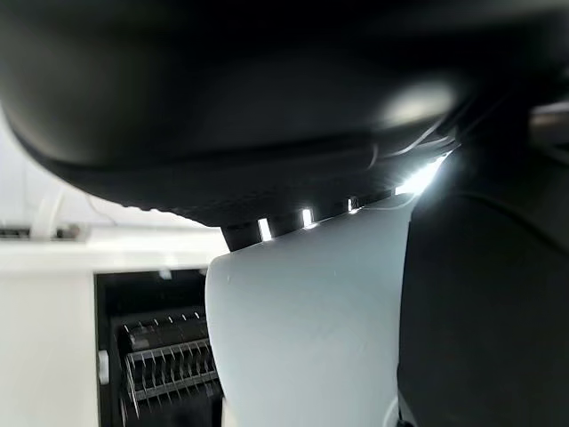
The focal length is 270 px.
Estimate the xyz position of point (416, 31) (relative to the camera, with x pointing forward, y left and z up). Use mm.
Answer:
(48, -21, 34)

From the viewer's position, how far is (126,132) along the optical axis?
1.96 inches

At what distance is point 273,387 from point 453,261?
61 millimetres

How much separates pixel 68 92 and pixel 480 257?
0.08 meters

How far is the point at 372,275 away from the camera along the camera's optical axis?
0.251ft

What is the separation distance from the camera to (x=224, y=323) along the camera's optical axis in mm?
86

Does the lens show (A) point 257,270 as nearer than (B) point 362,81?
No

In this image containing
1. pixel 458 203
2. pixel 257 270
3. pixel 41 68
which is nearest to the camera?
pixel 41 68

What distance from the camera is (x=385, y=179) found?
7.9 cm

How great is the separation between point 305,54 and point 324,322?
64 mm

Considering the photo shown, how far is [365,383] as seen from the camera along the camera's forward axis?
72 millimetres

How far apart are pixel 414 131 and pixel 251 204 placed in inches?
1.86

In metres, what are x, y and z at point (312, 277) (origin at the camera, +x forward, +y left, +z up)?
(0.080, -0.005, -0.016)

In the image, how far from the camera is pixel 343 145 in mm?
63

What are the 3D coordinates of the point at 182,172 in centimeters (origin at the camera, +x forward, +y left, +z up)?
(6.1, 2.6, 1.2)

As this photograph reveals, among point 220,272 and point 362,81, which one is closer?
point 362,81

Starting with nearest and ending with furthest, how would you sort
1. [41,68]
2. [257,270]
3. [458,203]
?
[41,68] < [458,203] < [257,270]

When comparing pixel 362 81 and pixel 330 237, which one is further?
pixel 330 237

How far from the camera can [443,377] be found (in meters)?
0.06

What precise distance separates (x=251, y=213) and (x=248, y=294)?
2.6 centimetres

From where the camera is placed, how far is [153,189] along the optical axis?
65mm

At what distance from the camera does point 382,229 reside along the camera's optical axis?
3.14 inches

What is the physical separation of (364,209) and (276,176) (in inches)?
1.35
